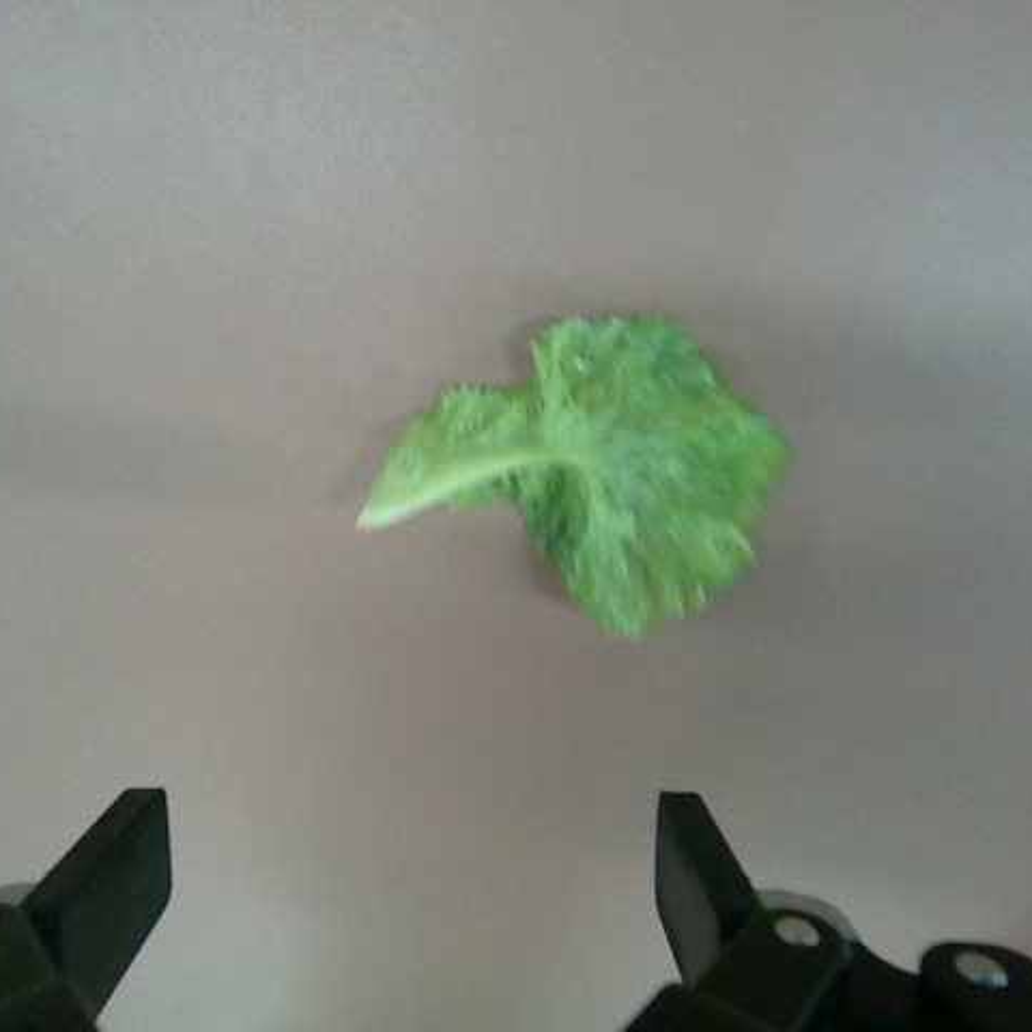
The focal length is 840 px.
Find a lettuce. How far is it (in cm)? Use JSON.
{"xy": [609, 471], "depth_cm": 34.4}
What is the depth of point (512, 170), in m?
0.319
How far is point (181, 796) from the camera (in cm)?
42.7
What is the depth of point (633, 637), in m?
0.385
